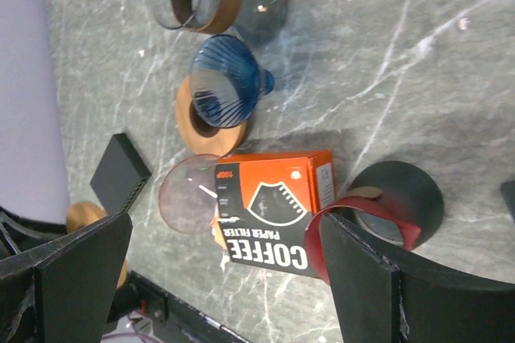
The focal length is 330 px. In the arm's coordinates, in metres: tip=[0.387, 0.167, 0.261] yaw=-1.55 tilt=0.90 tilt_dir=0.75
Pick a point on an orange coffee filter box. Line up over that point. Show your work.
Orange coffee filter box: pixel (276, 188)
Spot straight below the gripper: (391, 148)
Gap right in the picture: about -0.097 m
Gap up in the picture: about -0.046 m
Picture right, in the arm's axes = (cos(yaw), sin(yaw)) = (cos(-1.55), sin(-1.55)) = (0.021, -1.000)
Picture up, in the arm's axes = (-sin(yaw), cos(yaw)) = (1.000, 0.021)
Move = gap right * picture right + gap up * picture up = -0.097 * (0.021, -1.000) + (-0.046) * (1.000, 0.021) = (-0.048, 0.096) m
Target = tip + move = (0.387, 0.167) + (-0.048, 0.096) = (0.339, 0.263) m
Distance to move = sqrt((-0.048)^2 + 0.096^2) = 0.107 m
Lined up before the move (within 0.02 m)? 0.107 >= 0.02, so no
